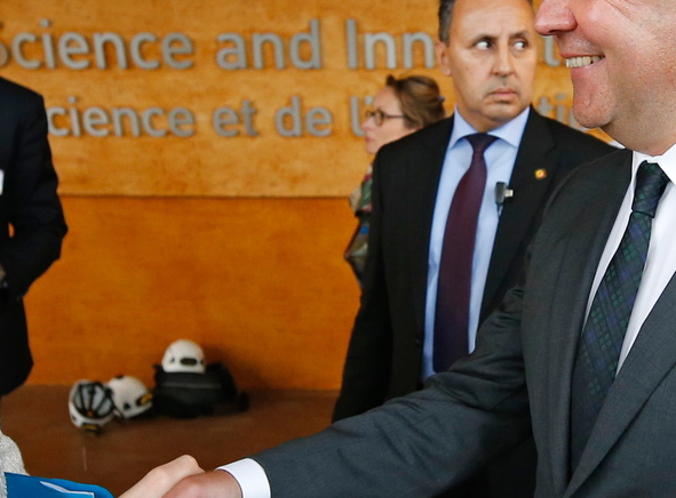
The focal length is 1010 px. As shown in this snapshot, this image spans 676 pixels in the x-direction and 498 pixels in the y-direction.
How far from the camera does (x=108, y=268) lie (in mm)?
5953

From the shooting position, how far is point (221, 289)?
6020 mm

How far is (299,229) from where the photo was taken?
5.92 meters

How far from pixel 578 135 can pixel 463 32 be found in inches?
19.5

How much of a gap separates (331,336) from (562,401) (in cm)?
459

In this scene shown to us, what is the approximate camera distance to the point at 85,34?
5563 millimetres

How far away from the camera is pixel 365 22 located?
5.57m

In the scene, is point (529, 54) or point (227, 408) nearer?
point (529, 54)

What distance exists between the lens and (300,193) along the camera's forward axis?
5864 millimetres

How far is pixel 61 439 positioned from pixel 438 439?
393 centimetres

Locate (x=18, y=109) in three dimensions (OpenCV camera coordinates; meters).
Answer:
(-1.19, -0.52, 3.65)

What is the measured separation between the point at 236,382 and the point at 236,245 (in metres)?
0.85

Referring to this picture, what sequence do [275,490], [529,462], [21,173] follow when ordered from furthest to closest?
[21,173]
[529,462]
[275,490]

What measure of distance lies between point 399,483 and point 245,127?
4132mm

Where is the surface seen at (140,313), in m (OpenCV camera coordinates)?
(-1.20, 0.39, 6.04)

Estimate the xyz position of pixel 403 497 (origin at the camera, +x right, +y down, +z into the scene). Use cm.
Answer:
(11, 45, 183)

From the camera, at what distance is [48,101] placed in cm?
564

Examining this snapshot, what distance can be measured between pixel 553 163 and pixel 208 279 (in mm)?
3421

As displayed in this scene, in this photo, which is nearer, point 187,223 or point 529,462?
point 529,462

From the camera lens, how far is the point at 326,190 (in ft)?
19.2

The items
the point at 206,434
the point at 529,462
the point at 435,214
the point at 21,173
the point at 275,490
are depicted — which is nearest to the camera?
the point at 275,490

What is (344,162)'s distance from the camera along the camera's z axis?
5805 mm

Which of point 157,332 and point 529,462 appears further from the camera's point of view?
point 157,332
